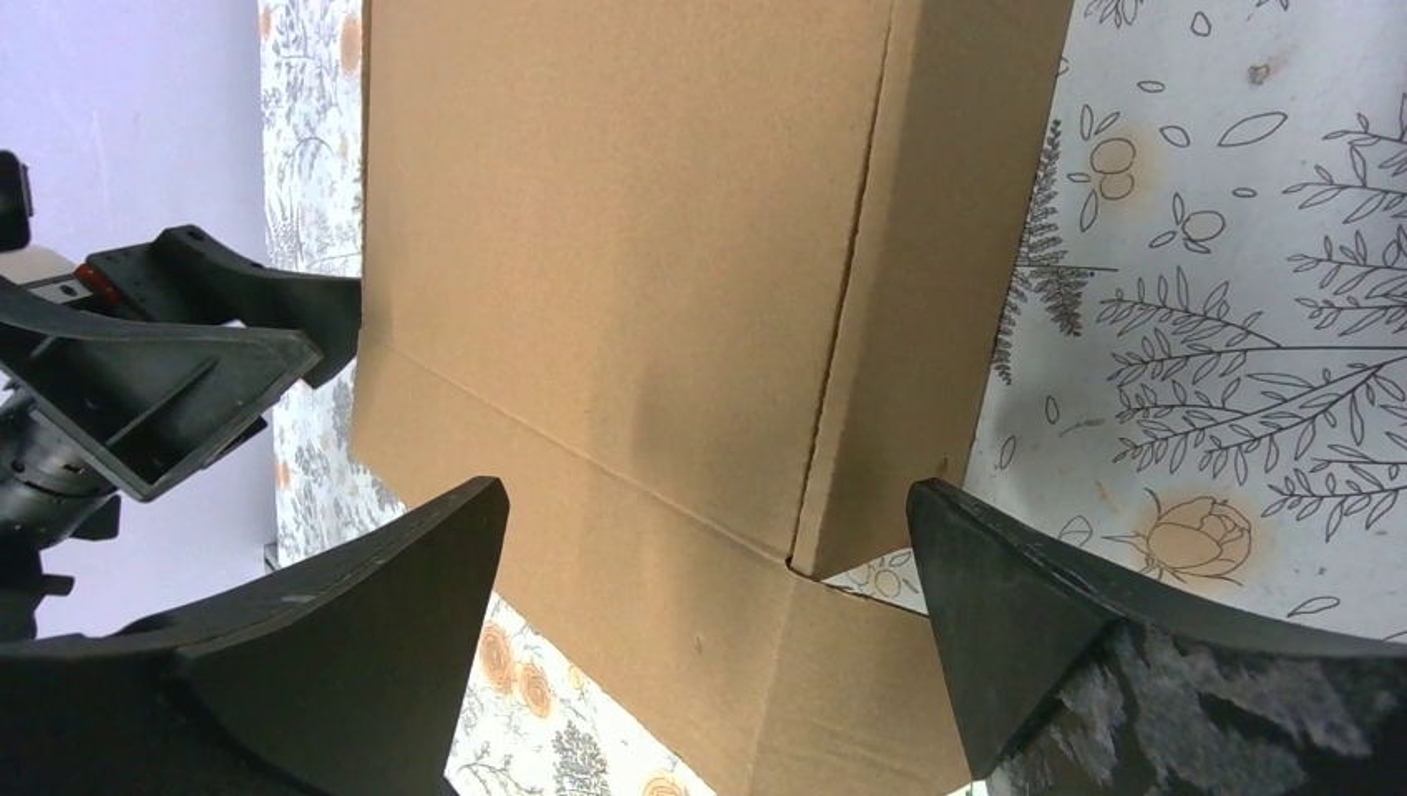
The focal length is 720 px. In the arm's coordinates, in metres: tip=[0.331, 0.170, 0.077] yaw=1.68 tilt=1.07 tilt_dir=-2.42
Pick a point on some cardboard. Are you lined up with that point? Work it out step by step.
Cardboard: at (701, 189)
Where the gripper would land, going straight down: (739, 488)
Gap right in the image ≈ -0.011 m
Gap up in the image ≈ 0.066 m
Image right, in the arm's axes = (cos(yaw), sin(yaw)) = (cos(1.68), sin(1.68)) = (-0.109, 0.994)
Image up, in the arm's axes = (-sin(yaw), cos(yaw)) = (-0.994, -0.109)
Move = gap right * image right + gap up * image up = -0.011 * (-0.109, 0.994) + 0.066 * (-0.994, -0.109) = (-0.064, -0.018) m
Goal = tip + move = (0.331, 0.170) + (-0.064, -0.018) = (0.267, 0.152) m
Distance to move = sqrt((-0.064)^2 + (-0.018)^2) = 0.066 m
Lined up (within 0.02 m)? 0.066 >= 0.02, so no
